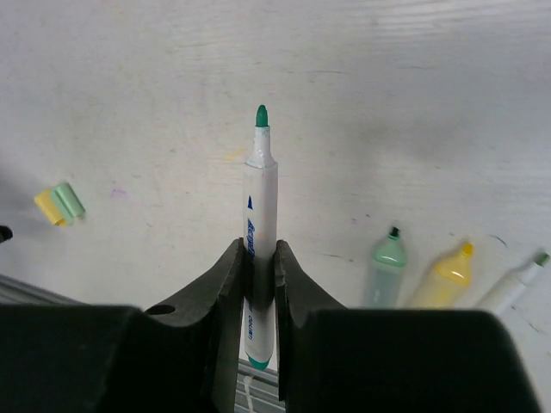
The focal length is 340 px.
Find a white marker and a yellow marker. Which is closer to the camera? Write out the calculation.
White marker: at (261, 167), depth ≈ 11.8 cm
Yellow marker: at (43, 200), depth ≈ 38.9 cm
Comparison: 11.8 < 38.9
Answer: white marker
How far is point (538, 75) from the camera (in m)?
0.16
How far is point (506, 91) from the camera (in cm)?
17.2
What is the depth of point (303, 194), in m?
0.25
